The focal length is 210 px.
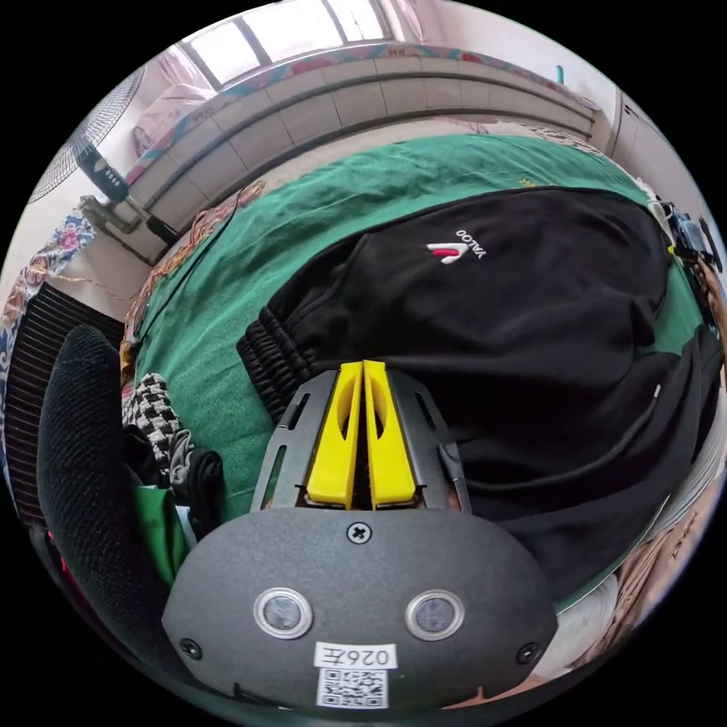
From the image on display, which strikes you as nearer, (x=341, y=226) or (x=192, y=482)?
(x=192, y=482)

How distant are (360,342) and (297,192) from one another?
0.41m

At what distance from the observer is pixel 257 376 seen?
0.24 meters

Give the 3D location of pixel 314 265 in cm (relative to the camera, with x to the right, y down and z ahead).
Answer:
(-7.1, -14.7, 27.3)

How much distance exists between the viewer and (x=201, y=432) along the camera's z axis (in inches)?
11.43

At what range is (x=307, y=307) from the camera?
255 mm

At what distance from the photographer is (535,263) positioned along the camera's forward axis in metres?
0.21

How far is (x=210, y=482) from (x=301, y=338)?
0.26 metres

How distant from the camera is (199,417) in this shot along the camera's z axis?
29.8 centimetres

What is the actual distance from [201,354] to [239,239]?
26.4cm

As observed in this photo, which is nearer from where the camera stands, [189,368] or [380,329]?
[380,329]

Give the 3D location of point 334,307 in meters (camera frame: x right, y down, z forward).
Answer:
(-0.038, -0.077, 0.251)

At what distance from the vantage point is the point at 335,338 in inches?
9.55

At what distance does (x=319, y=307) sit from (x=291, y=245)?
206 mm

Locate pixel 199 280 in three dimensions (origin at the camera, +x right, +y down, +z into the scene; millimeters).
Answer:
(-389, -210, 383)

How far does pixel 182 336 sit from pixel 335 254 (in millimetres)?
394

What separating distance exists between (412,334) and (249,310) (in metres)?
0.28

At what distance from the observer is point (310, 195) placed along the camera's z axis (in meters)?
0.35

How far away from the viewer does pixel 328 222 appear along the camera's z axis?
345mm

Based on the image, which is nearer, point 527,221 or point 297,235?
point 527,221

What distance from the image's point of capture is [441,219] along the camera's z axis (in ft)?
0.86
